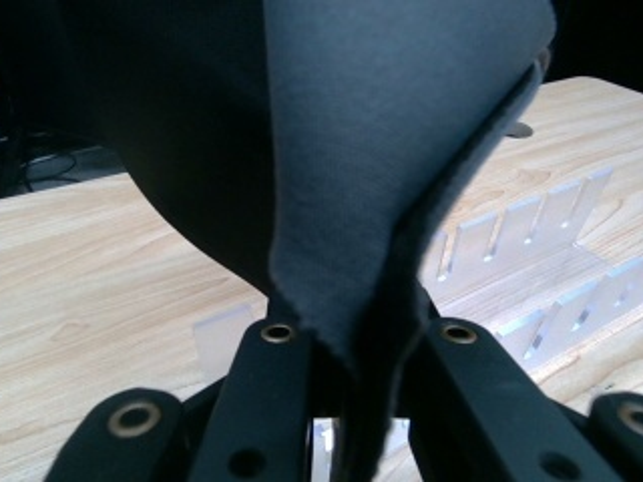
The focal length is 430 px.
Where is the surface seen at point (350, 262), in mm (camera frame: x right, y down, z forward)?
(5, 4, 75)

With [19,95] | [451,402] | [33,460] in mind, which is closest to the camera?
[451,402]

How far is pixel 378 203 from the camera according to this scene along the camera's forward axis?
7.1 centimetres

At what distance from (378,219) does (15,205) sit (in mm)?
390

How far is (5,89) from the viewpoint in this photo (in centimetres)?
138.8

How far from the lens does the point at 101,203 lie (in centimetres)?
36.1

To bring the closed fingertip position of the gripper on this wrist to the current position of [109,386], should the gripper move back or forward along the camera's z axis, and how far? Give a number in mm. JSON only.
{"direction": "forward", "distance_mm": 119}

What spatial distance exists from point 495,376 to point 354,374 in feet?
0.085

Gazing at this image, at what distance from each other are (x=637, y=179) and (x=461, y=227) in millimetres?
294

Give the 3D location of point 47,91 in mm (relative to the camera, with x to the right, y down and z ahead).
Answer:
(-847, -462, 1291)

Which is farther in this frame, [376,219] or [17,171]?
[17,171]

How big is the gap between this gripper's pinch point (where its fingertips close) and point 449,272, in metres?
0.175

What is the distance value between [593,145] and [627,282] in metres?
0.296

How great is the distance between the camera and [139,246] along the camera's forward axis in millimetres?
322

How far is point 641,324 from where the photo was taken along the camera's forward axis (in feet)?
0.932

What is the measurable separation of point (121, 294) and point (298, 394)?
25.8 cm

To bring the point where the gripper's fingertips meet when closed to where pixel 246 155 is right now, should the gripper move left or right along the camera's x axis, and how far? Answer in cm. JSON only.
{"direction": "left", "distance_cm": 1.8}

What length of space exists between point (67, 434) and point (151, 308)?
0.087 metres

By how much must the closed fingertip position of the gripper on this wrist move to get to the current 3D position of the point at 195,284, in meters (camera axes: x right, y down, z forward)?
(-0.091, 0.024, 0.182)

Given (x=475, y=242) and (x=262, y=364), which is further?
(x=475, y=242)

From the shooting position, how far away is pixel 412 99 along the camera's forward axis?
0.066 metres

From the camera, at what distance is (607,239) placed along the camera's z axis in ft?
1.156

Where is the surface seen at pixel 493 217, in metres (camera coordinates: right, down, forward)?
(0.099, -0.013, 0.256)

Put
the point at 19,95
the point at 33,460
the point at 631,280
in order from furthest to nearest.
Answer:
the point at 19,95, the point at 631,280, the point at 33,460

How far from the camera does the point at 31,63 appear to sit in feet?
4.100

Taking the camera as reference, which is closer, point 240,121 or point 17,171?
point 240,121

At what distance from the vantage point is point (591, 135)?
19.66 inches
